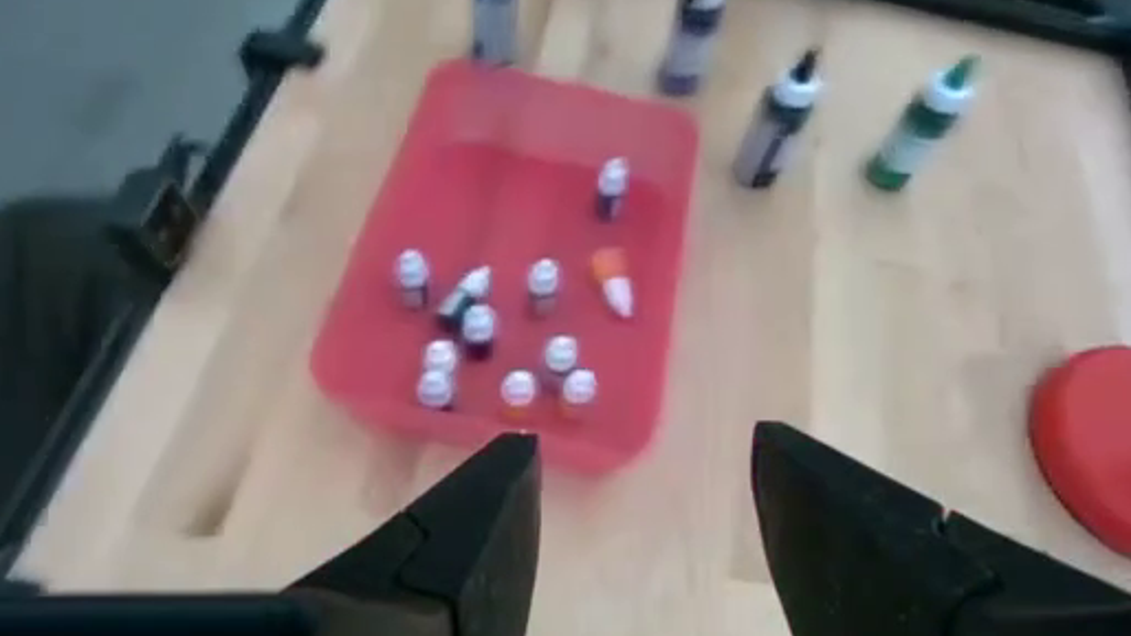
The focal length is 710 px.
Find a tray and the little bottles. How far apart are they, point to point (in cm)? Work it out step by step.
Tray: pixel (401, 403), depth ≈ 42.4 cm
Little bottles: pixel (478, 326), depth ≈ 43.2 cm
Offset across the image ≈ 6.4 cm
Depth offset = 43.2 - 42.4 = 0.8 cm
Total distance = sqrt(offset across the image^2 + depth offset^2) = sqrt(6.4^2 + 0.8^2) = 6.4 cm
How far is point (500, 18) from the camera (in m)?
0.52
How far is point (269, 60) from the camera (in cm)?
54.7
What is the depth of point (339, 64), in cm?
55.0
